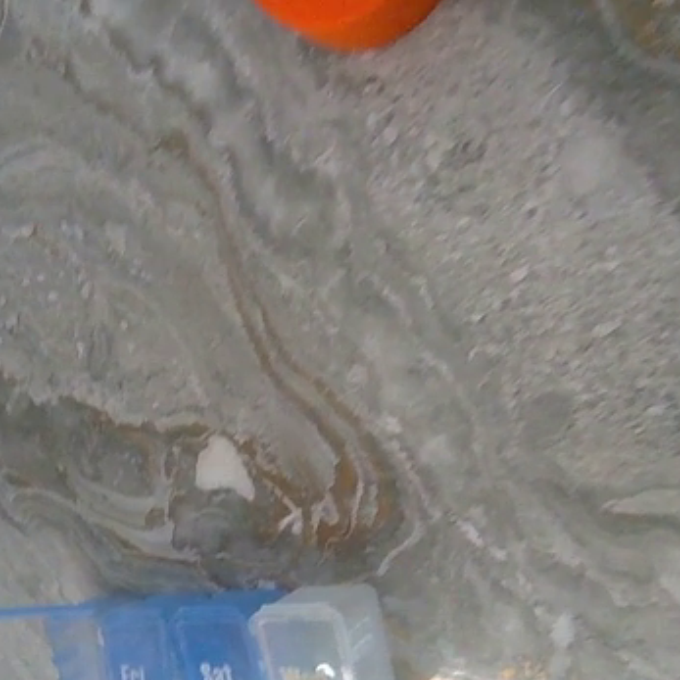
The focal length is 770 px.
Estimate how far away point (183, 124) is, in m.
0.207
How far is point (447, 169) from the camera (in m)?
0.175
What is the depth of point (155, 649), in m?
0.213
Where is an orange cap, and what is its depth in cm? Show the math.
Pixel: (332, 14)
Opposite edges: (271, 17), (426, 17)
Apparent size = 426 − 271 = 155 px
Real size ≈ 3.4 cm
Distance = focal length × real size ÷ apparent size = 770 × 3.4 ÷ 155 = 16.9 cm
